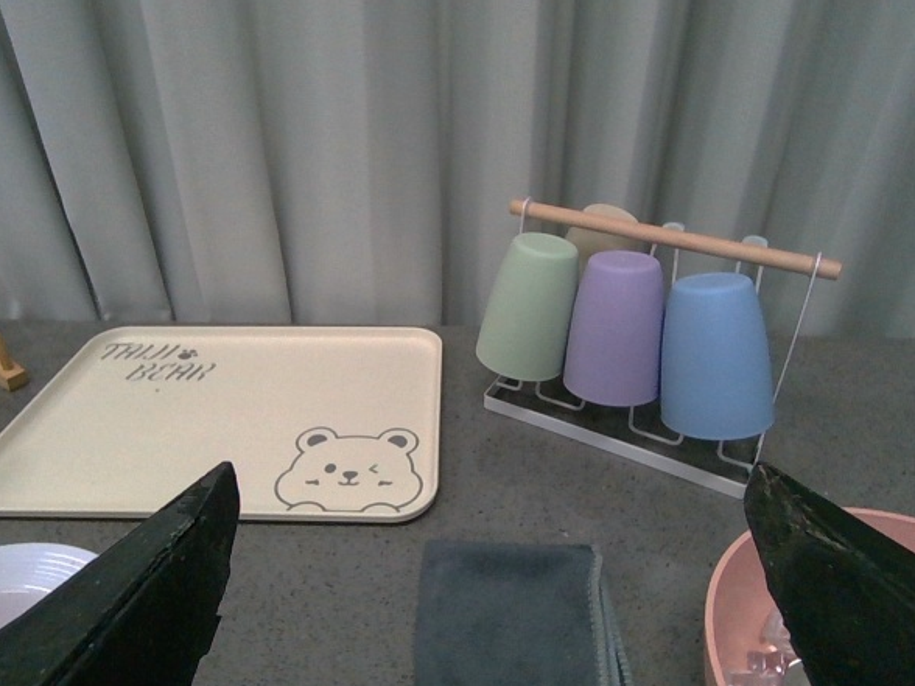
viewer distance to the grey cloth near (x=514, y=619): 375 millimeters.
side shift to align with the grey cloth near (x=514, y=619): 42 millimeters to the right.
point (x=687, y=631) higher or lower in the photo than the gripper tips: Lower.
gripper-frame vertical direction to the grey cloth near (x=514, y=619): Down.
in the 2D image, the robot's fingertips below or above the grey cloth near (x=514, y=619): Above.
